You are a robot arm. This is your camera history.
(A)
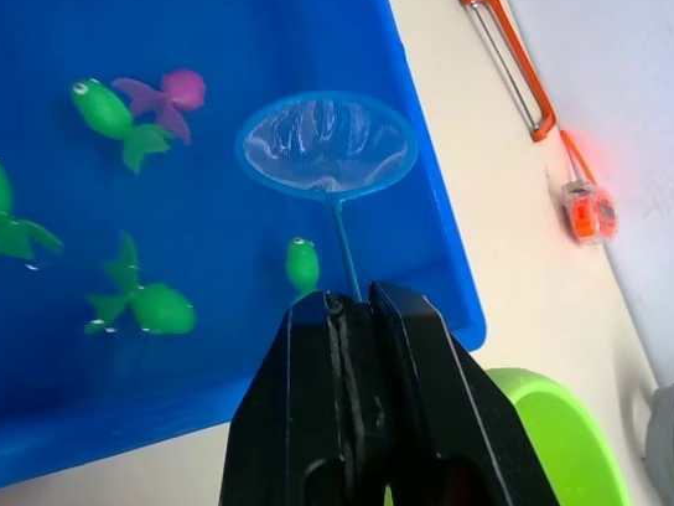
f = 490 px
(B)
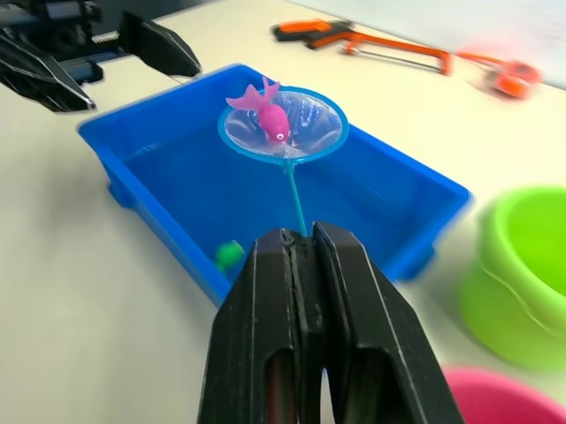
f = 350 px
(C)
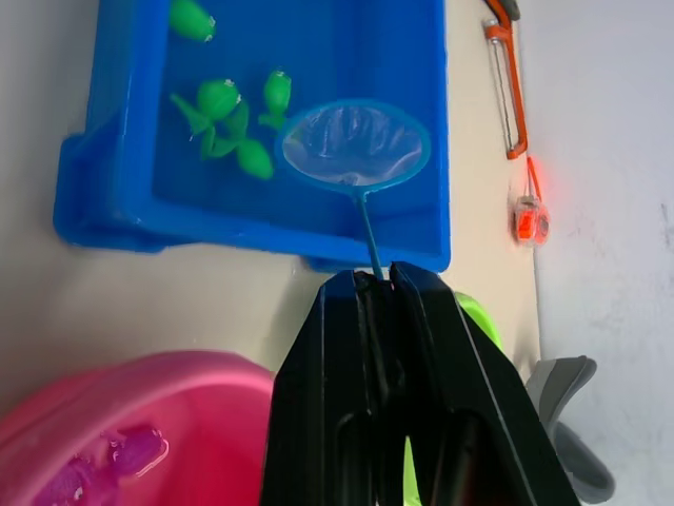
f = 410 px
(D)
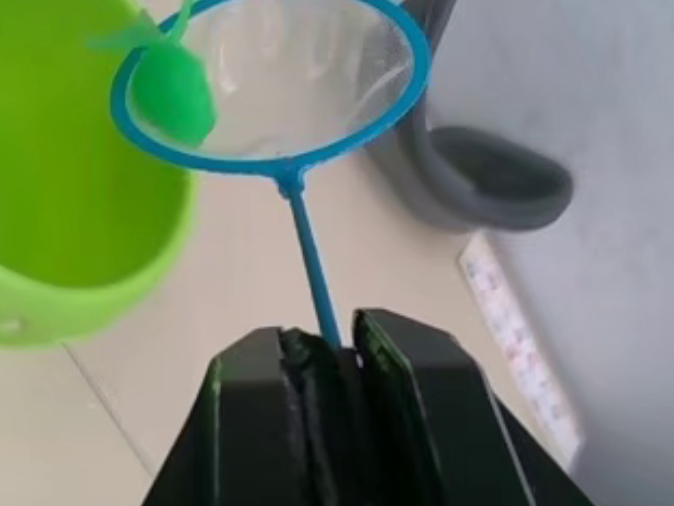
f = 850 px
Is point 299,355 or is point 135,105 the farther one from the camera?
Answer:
point 135,105
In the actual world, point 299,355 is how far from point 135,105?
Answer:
12.9 centimeters
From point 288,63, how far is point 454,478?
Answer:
17.8 centimeters
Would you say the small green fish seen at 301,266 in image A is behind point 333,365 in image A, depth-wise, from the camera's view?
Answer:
yes
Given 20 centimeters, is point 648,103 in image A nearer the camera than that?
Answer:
no
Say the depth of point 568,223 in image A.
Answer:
51.9 centimeters
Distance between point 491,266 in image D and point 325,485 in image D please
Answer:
64.9 centimeters
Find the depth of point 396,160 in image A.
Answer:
19.9 centimeters
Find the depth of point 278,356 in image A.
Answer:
6.8 centimeters
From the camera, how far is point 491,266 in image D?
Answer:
70.3 centimeters
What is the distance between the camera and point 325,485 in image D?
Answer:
6.7 centimeters
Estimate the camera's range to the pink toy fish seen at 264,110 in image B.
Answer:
21.8 centimeters
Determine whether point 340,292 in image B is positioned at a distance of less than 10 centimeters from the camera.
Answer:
yes
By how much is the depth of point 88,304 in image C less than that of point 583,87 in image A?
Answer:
40.0 centimeters
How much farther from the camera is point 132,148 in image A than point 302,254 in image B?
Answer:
11.8 centimeters
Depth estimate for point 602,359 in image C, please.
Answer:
60.9 centimeters
